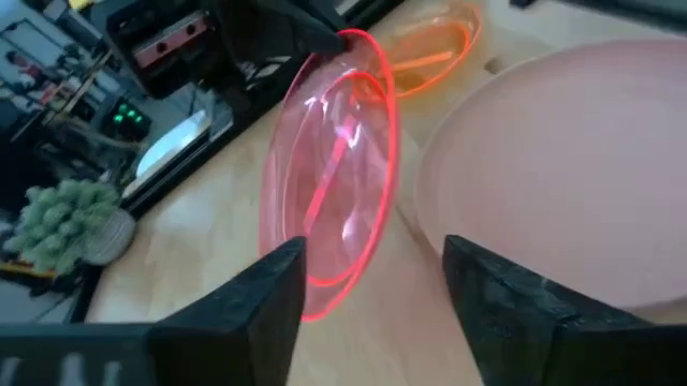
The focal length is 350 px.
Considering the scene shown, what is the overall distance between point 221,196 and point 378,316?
317 mm

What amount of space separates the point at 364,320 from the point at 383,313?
16mm

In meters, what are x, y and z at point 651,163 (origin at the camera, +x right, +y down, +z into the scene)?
(0.173, -0.019, 0.195)

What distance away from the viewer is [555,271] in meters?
0.192

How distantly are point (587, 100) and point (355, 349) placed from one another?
234 millimetres

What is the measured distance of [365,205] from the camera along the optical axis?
0.151 metres

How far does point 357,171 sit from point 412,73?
0.868ft

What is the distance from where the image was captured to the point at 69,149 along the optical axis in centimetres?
350.1

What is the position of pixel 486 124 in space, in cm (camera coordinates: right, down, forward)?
(11.1, -5.7, 27.4)

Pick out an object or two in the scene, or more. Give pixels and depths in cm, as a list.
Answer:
- pink plate (334, 183): 17.1 cm

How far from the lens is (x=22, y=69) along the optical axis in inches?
124.14

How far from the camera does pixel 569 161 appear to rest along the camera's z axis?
8.79 inches

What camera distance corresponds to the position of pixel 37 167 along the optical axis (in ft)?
10.877

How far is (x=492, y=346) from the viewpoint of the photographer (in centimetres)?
7.9

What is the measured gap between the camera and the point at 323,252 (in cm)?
16.5

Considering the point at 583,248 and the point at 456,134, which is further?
the point at 456,134

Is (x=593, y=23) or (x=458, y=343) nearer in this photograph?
(x=458, y=343)

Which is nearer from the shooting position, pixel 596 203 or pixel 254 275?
pixel 254 275
